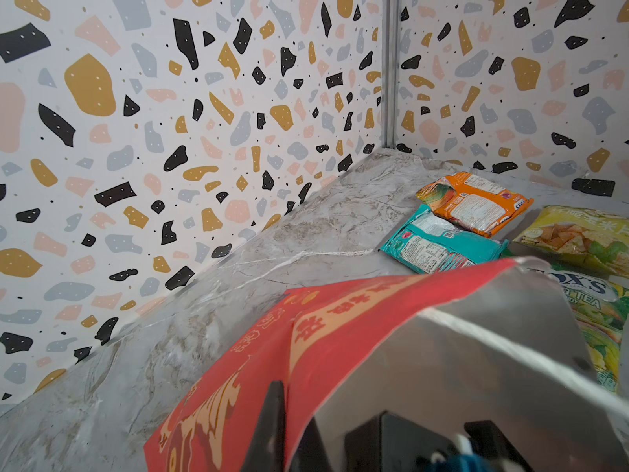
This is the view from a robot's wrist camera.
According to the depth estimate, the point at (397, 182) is 62.8 centimetres from the camera.
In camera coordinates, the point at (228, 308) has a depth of 43.9 centimetres.
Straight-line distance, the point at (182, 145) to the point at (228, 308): 26.8 centimetres.
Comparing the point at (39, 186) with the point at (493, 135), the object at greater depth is the point at (493, 135).
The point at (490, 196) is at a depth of 48.7 centimetres.
